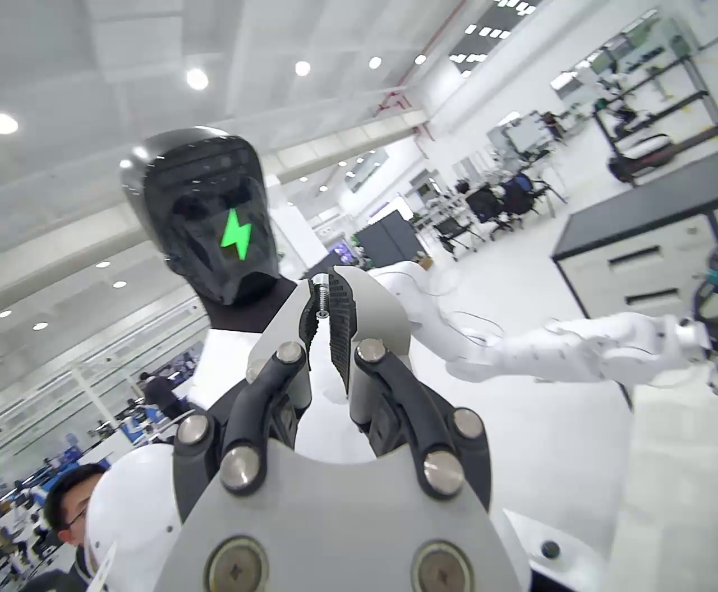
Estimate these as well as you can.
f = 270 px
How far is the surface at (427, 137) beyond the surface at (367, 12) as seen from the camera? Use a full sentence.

The depth of the surface at (427, 137) minus the depth of the surface at (367, 12) comes out to 1.68m.

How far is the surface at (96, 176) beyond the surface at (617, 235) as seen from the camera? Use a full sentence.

The depth of the surface at (96, 176) minus the depth of the surface at (617, 235) comes out to 2.99m.

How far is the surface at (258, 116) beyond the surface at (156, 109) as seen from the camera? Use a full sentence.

The depth of the surface at (258, 116) minus the depth of the surface at (156, 109) comes out to 1.07m.

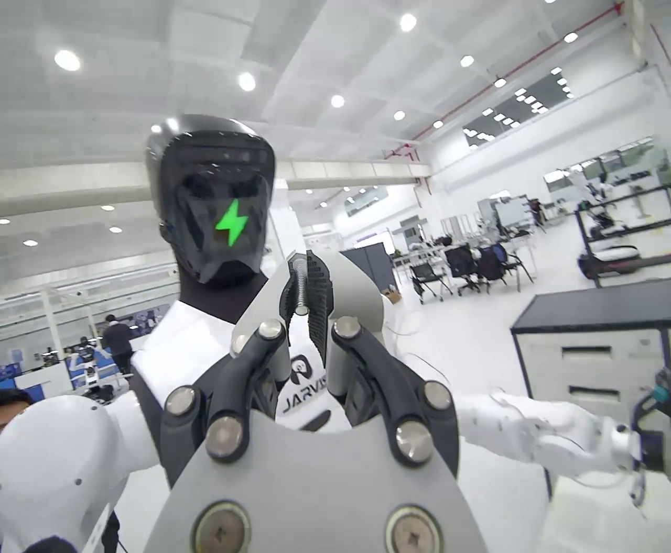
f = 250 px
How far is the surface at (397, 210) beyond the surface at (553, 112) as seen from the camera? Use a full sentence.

The depth of the surface at (397, 210) minus the depth of the surface at (553, 112) comes out to 2.29m.

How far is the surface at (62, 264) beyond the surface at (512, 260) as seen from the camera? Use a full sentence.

The depth of the surface at (62, 264) minus the depth of the surface at (512, 260) comes out to 1.52m.

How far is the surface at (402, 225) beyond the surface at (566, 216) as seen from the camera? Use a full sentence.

The depth of the surface at (402, 225) minus the depth of the surface at (566, 216) comes out to 2.46m.

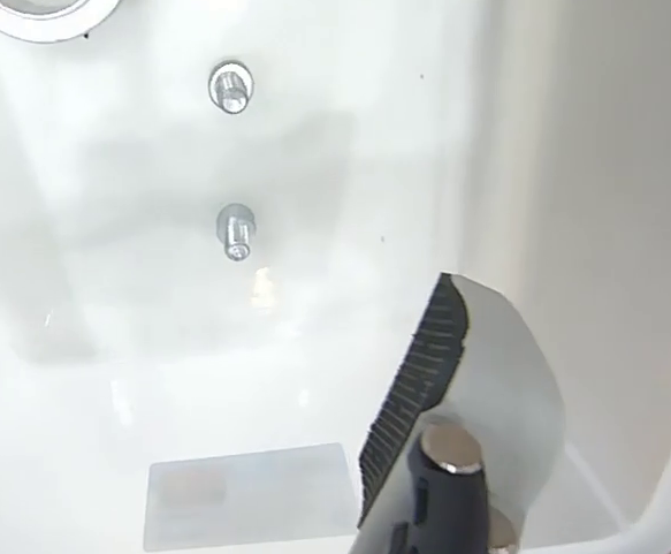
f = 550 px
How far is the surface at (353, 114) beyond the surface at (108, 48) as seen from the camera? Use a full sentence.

The depth of the surface at (353, 114) minus the depth of the surface at (108, 48) comes out to 0.03m.

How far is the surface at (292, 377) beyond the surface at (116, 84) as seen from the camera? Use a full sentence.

The depth of the surface at (292, 377) minus the depth of the surface at (116, 84) comes out to 0.07m.

